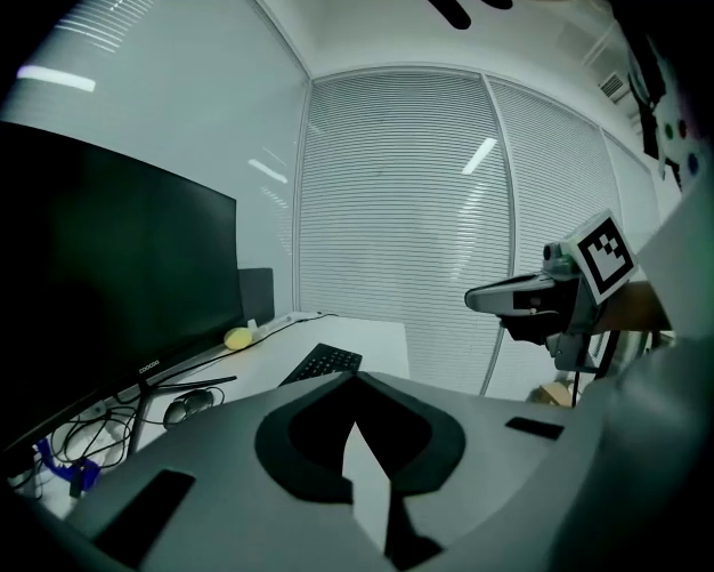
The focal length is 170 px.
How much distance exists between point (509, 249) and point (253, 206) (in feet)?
3.980

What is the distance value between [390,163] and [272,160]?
1.937ft

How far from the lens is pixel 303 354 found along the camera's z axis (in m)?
0.495

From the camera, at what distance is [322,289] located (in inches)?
36.81

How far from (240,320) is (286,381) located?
255mm

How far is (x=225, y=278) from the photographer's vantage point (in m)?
0.396

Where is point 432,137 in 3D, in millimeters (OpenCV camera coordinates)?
(406, -795, 712)

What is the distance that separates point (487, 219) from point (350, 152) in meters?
0.801

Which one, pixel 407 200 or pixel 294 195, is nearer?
pixel 407 200

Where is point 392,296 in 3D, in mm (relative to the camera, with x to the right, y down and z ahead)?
(180, 51, 851)

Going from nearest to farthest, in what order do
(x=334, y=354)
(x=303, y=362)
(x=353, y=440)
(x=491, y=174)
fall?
(x=353, y=440) → (x=303, y=362) → (x=334, y=354) → (x=491, y=174)

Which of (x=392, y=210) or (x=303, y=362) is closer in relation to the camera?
(x=303, y=362)

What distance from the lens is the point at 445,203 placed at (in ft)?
2.451

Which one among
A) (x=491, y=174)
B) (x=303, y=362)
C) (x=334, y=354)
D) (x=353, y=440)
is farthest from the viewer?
(x=491, y=174)

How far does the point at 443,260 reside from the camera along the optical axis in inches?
30.72

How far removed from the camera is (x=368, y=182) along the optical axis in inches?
32.05

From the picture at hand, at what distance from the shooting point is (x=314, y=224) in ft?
2.977

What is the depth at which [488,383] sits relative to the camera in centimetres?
77.8

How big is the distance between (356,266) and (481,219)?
68.0 cm

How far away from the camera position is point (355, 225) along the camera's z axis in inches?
33.66

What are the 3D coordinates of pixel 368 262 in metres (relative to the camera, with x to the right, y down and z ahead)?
(0.060, -0.121, 0.859)

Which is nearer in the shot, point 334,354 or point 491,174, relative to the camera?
point 334,354

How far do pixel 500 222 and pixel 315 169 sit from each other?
1034 millimetres
